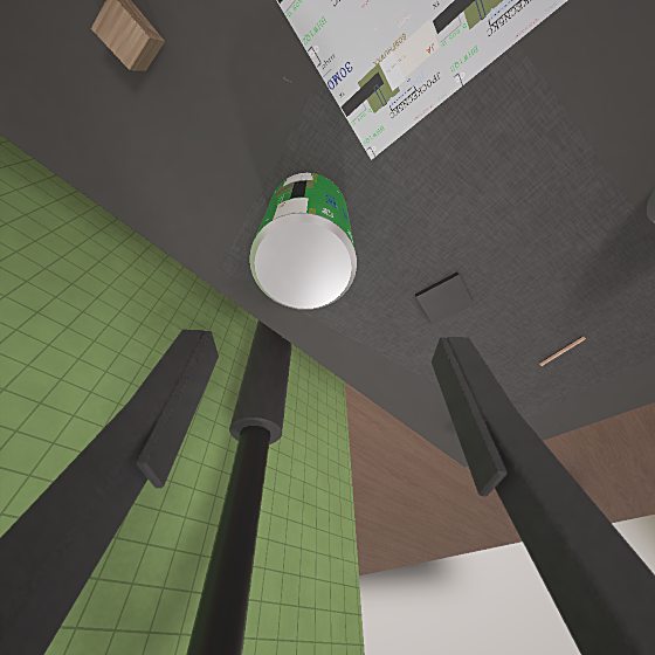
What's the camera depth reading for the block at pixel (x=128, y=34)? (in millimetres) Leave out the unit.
188
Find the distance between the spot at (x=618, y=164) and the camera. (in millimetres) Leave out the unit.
263
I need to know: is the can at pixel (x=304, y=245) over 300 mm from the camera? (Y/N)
N
